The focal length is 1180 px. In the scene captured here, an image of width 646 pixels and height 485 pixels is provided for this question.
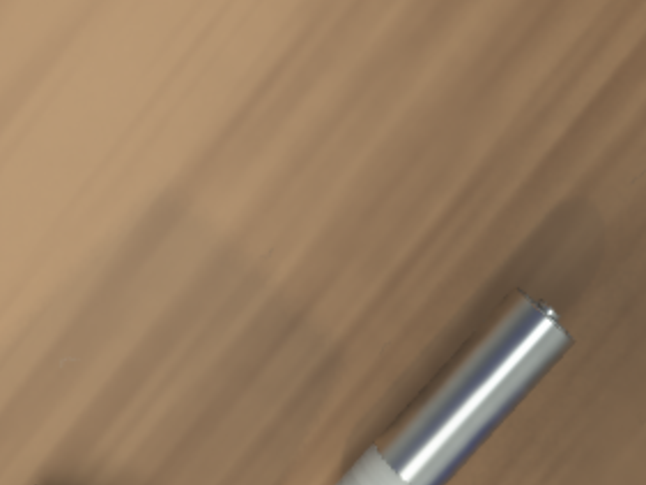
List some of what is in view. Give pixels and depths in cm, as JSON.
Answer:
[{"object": "battery", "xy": [449, 419], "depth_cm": 19.9}]

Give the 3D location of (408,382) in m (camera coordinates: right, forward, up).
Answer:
(0.015, 0.212, -0.025)

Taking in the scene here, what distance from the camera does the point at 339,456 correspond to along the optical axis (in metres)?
0.21

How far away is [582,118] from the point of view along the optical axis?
204mm

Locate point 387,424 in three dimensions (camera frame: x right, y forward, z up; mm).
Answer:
(12, 213, -33)

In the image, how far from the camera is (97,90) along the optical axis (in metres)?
0.20

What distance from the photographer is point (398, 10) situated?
199mm

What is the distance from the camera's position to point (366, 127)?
0.20 m

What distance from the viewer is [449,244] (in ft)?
0.68

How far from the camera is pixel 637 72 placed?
0.666ft

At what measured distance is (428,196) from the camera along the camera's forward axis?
205 mm

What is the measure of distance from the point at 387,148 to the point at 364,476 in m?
0.06
